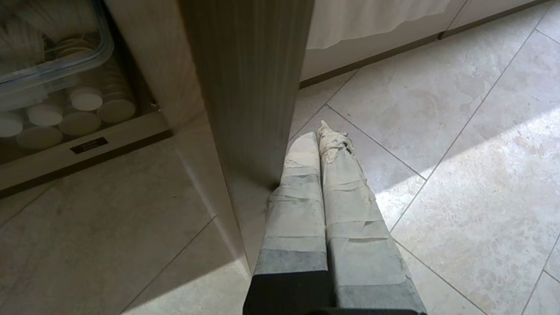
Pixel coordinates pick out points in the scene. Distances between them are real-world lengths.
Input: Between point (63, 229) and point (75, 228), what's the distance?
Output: 1.1 inches
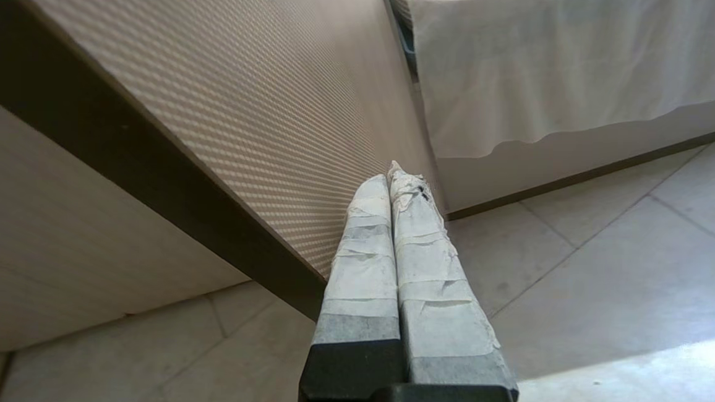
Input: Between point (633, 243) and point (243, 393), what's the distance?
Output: 34.2 inches
